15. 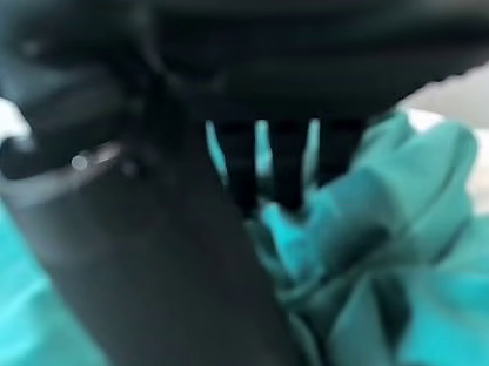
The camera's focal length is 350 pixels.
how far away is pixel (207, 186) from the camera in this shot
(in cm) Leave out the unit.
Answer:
6.5
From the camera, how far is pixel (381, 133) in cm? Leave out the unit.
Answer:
19.9
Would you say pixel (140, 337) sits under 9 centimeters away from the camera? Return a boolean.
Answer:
true
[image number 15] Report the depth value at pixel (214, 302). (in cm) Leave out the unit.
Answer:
6.8
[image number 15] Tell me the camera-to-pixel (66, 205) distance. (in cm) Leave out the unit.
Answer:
5.5
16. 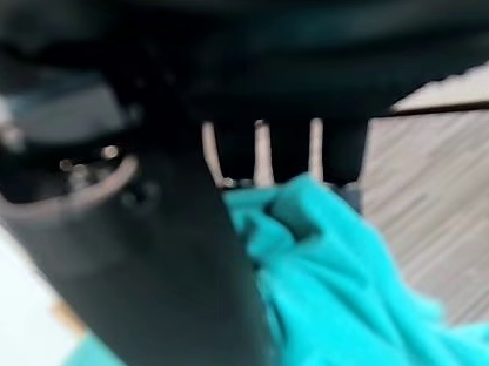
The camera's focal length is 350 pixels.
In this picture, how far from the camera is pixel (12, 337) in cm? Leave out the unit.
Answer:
138.9
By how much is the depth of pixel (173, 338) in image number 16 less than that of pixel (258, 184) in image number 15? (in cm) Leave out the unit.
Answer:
7.8
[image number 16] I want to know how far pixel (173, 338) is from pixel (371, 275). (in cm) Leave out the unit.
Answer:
5.4
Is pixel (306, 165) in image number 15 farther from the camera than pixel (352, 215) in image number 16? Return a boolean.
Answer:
true
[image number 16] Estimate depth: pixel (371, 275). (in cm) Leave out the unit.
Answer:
9.3
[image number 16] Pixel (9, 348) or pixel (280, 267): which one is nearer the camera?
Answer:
pixel (280, 267)
